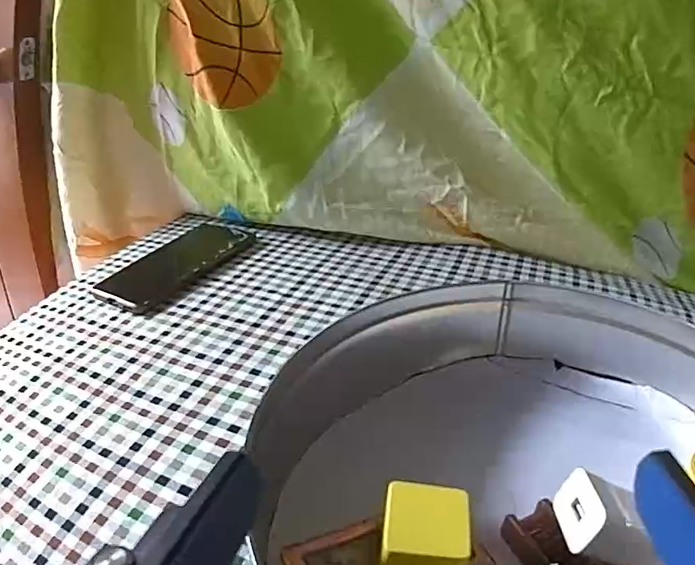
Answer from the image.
Which is more close to camera, the surface at (402, 425) or the surface at (413, 50)?

The surface at (402, 425)

Quick one: depth of the surface at (34, 413)?

25.6 cm

From the camera's point of view, which is nearer: the surface at (478, 404) or the surface at (135, 130)?

The surface at (478, 404)

How far is the surface at (252, 214) from me, looking through this camera?

49.8 cm

what is distance of the surface at (100, 198) to the camera

54.1 cm

